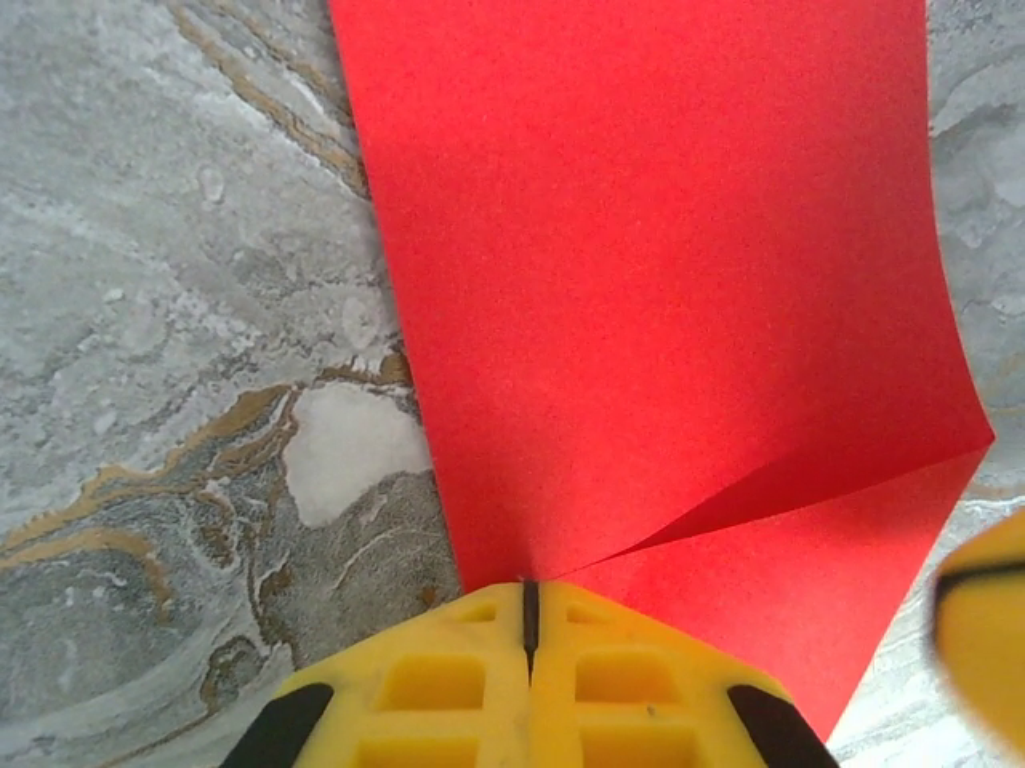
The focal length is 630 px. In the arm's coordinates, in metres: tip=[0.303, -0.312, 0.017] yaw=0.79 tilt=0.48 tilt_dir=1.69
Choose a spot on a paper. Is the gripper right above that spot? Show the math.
Paper: pixel (652, 208)
Spot straight below the gripper: (524, 614)
Offset right in the picture: about 0.019 m
Offset up in the picture: about 0.061 m
Picture right, in the arm's axes = (cos(yaw), sin(yaw)) = (cos(0.79), sin(0.79)) = (0.704, 0.710)
Picture up, in the arm's axes = (-sin(yaw), cos(yaw)) = (-0.710, 0.704)
Move = offset right * picture right + offset up * picture up = 0.019 * (0.704, 0.710) + 0.061 * (-0.710, 0.704) = (-0.030, 0.056) m
Goal = tip + move = (0.303, -0.312) + (-0.030, 0.056) = (0.273, -0.256) m
Distance to move = sqrt((-0.030)^2 + 0.056^2) = 0.064 m
Lined up (within 0.02 m)? 0.064 >= 0.02, so no
